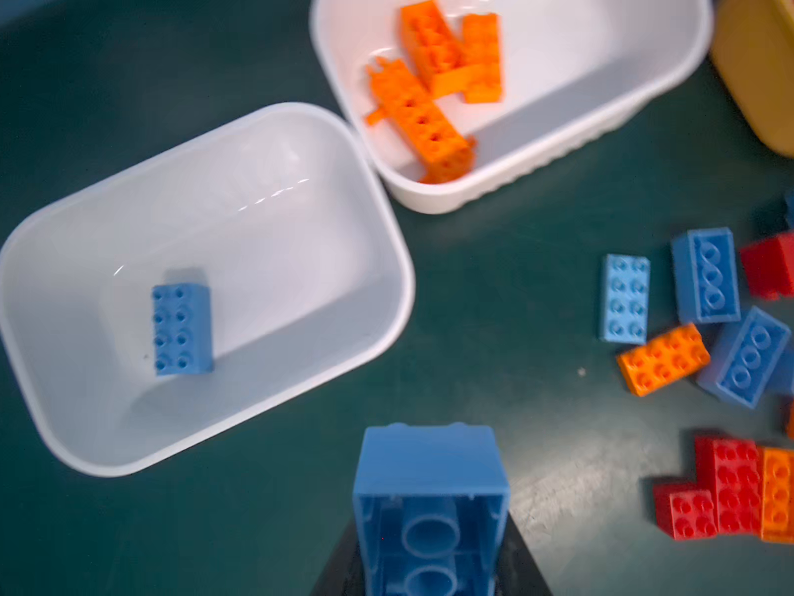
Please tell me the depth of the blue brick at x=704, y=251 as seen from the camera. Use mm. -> 256
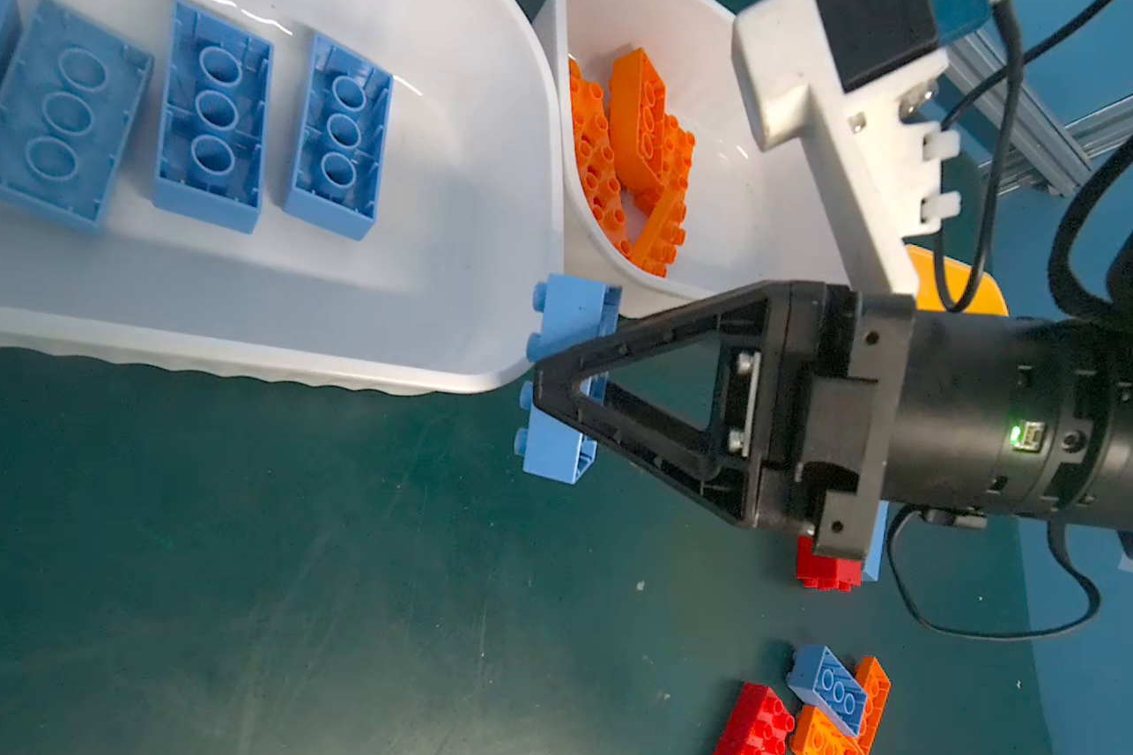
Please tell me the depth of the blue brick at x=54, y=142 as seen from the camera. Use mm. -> 183
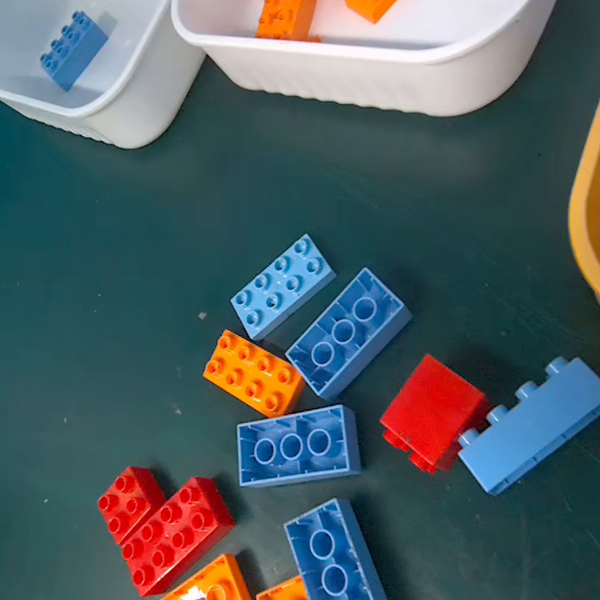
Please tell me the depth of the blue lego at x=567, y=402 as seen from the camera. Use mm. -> 226
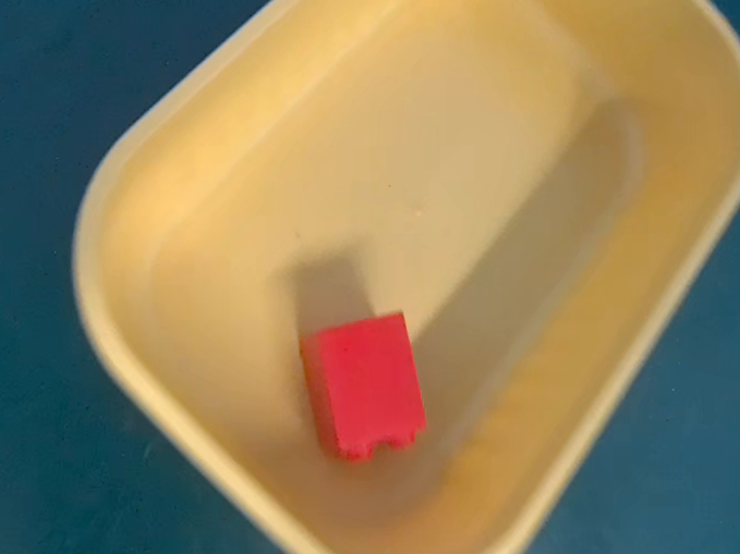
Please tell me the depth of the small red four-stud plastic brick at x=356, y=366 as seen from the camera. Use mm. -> 245
